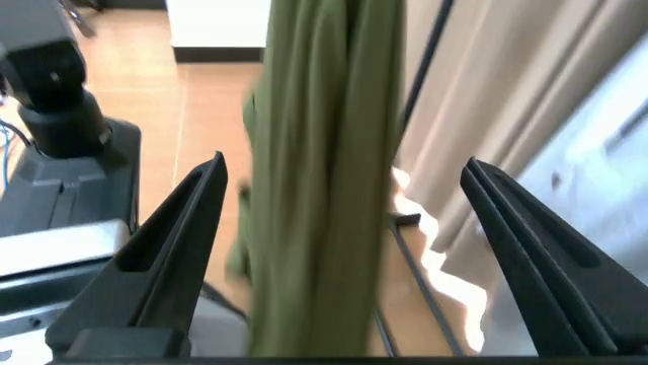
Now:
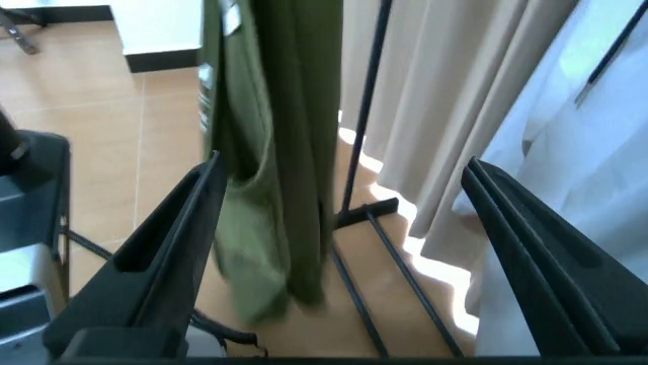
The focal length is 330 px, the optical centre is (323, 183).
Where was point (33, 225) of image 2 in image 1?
[114, 204]
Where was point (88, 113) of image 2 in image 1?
[135, 98]
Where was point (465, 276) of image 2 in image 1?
[480, 296]
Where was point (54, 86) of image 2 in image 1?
[106, 70]
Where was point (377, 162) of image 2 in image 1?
[405, 175]
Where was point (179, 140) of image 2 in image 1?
[217, 133]
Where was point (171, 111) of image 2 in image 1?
[211, 104]
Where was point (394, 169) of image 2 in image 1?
[421, 184]
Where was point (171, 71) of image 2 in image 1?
[214, 65]
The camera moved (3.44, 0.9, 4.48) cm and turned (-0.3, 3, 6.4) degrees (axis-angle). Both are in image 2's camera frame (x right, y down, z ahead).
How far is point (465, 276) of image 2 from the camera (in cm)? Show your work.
Same point in image 1: (480, 296)
Lens distortion: small
Without the rotation = (480, 296) rotated by (0.3, -3, -6.4) degrees = (470, 275)
Disparity in x = 470 − 465 = 5 px, too small to triangulate
Estimated depth ≈ 82.6 cm
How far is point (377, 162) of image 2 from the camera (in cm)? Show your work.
Same point in image 1: (405, 175)
Lens distortion: small
Without the rotation = (405, 175) rotated by (0.3, -3, -6.4) degrees = (385, 165)
Disparity in x = 385 − 377 = 8 px, too small to triangulate
Estimated depth ≈ 107.0 cm
